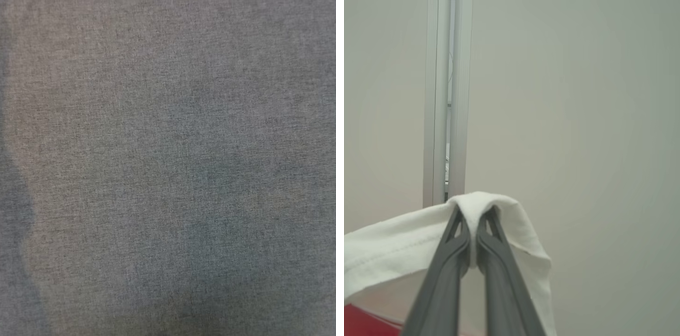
what depth is the point at column 578, row 91 at
39.2 cm.

How far into the scene is the point at column 611, row 280, counting from the camera?
40.3 cm.

Depth estimate for the point at column 488, row 26, please.
38.3 cm.

what's the real distance the point at column 624, row 72 to the point at column 488, row 26
22.8 cm.

